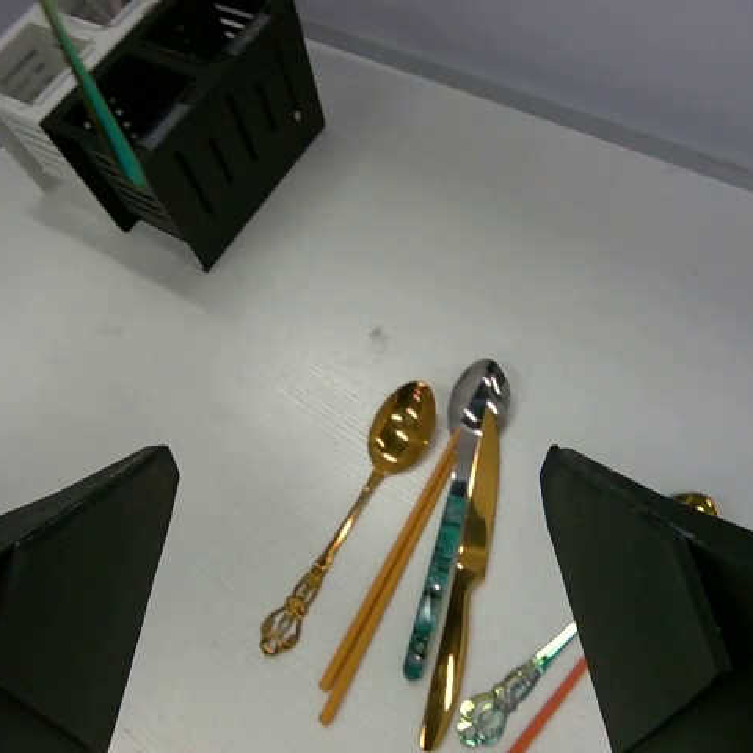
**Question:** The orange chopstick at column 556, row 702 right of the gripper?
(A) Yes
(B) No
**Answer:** (A) Yes

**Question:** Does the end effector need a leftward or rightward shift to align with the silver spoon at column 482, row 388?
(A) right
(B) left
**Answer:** (A) right

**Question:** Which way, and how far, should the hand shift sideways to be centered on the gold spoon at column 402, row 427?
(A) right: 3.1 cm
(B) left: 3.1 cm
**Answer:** (A) right: 3.1 cm

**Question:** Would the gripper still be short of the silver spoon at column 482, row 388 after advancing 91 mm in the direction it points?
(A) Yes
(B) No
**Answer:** (A) Yes

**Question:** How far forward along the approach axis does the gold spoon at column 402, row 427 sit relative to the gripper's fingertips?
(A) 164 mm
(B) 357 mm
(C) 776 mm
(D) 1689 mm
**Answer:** (A) 164 mm

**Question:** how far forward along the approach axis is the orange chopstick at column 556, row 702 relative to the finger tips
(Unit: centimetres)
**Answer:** 0.9 cm

